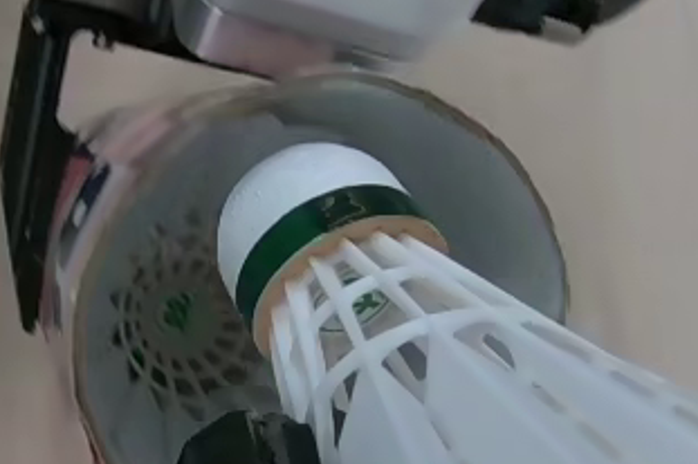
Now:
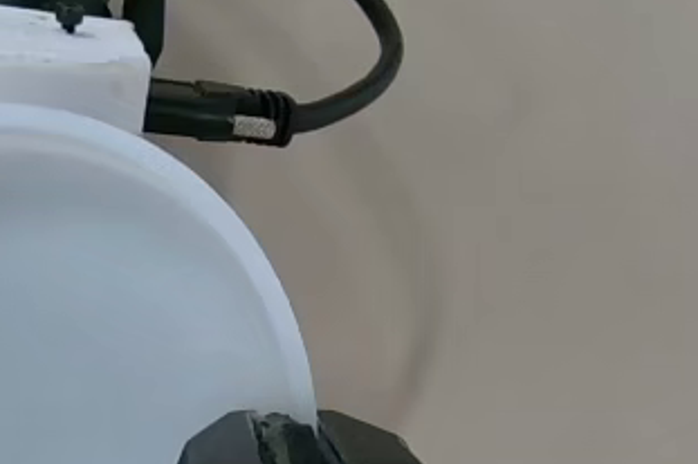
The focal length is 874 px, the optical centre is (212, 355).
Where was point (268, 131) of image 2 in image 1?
moved
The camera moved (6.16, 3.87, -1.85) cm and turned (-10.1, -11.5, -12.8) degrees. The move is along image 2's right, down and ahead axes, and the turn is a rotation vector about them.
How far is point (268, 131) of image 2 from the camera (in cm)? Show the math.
Same point in image 1: it moved, so can't triangulate
Depth ≈ 17.1 cm
